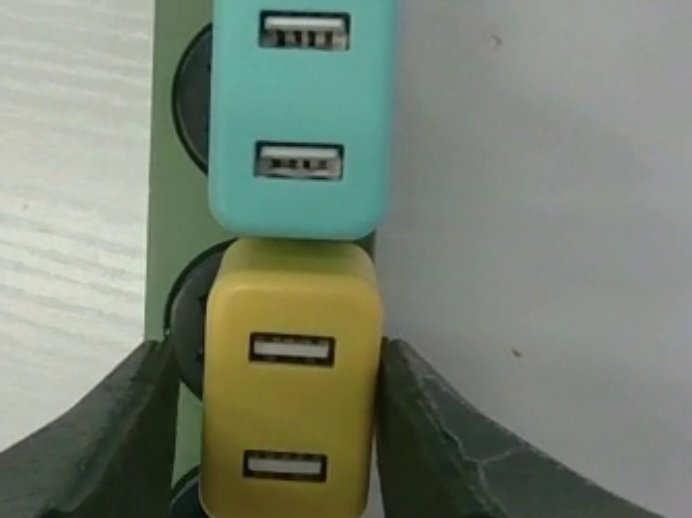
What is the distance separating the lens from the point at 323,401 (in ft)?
0.428

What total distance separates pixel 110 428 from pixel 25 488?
1.8cm

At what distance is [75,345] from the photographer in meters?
0.207

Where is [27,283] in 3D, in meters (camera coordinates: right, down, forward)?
(-0.075, 0.006, 0.204)

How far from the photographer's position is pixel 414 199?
0.203m

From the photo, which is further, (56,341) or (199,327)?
(56,341)

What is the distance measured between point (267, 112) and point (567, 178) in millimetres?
100

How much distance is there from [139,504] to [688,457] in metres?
0.151

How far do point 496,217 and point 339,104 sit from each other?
0.088m

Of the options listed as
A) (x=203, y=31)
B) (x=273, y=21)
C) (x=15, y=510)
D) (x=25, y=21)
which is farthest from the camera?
(x=25, y=21)

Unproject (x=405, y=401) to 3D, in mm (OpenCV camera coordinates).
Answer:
(7, 18, 115)

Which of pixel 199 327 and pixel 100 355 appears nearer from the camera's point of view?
pixel 199 327

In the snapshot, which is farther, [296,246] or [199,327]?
[199,327]

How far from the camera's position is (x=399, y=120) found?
201mm

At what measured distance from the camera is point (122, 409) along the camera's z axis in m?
0.107

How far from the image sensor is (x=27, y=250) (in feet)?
0.667

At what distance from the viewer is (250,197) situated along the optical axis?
0.414ft

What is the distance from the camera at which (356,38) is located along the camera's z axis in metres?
0.123

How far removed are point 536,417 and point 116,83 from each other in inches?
4.85

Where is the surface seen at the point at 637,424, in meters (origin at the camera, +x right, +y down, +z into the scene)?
(0.067, 0.038, 0.212)

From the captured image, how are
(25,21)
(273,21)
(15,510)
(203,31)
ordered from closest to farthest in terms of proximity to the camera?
(15,510)
(273,21)
(203,31)
(25,21)

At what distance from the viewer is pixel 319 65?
0.403ft
